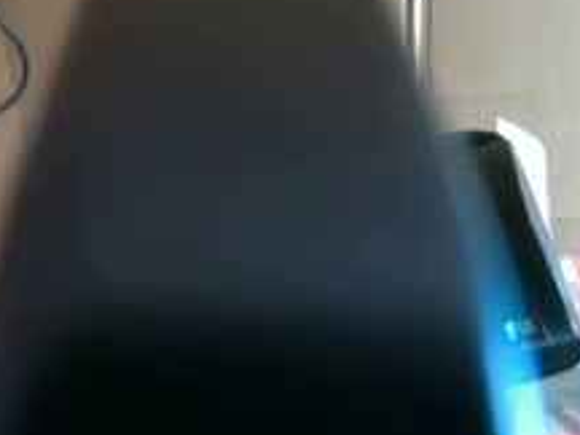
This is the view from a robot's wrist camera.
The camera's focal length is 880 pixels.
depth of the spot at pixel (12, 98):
905 millimeters
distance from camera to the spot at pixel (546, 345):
255 millimeters
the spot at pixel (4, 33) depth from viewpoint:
876 millimeters
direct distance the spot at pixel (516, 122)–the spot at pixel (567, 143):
64 millimeters
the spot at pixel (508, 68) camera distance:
941 millimeters
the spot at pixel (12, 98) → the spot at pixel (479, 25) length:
494 millimeters
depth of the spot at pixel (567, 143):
998 millimeters
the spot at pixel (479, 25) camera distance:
911 millimeters
